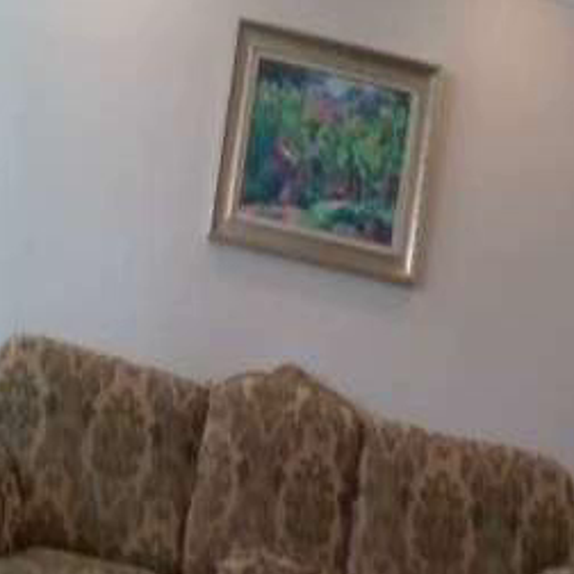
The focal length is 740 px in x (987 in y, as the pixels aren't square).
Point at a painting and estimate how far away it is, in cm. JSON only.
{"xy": [331, 119], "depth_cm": 288.0}
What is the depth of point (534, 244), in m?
2.899
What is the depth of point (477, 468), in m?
2.547
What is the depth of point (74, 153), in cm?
286.8
